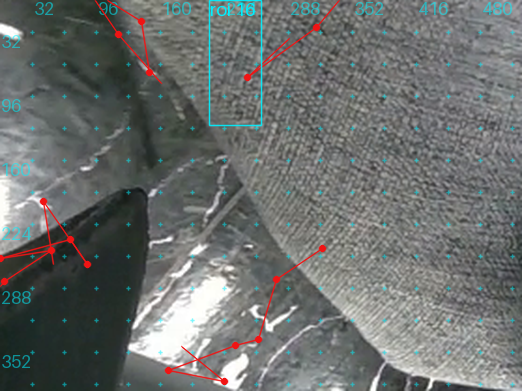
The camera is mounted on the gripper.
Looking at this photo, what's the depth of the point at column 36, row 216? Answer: 16.6 centimeters
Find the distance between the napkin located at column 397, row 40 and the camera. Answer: 11.3 centimeters
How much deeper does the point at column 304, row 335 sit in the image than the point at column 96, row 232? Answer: 6.6 centimeters
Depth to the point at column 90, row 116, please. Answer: 15.2 centimeters
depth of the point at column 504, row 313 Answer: 14.6 centimeters
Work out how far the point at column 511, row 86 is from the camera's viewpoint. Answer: 12.7 centimeters
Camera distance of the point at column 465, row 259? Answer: 14.0 centimeters
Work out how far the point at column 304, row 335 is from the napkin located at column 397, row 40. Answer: 10.2 centimeters
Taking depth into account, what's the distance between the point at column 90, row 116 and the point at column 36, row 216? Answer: 2.9 centimeters
